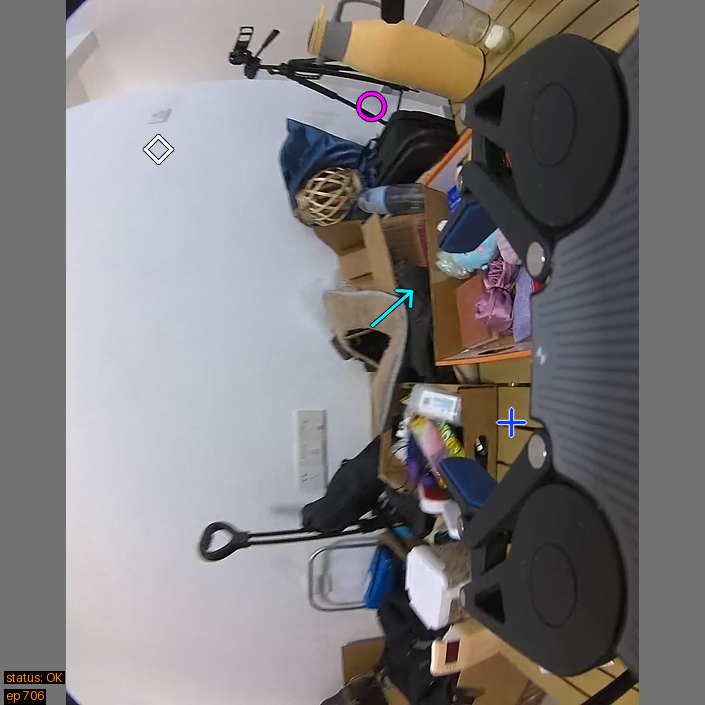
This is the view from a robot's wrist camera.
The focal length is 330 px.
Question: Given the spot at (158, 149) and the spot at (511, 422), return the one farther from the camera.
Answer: spot at (158, 149)

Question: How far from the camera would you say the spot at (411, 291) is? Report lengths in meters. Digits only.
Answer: 0.563

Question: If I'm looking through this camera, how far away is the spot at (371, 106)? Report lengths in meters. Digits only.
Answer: 1.126

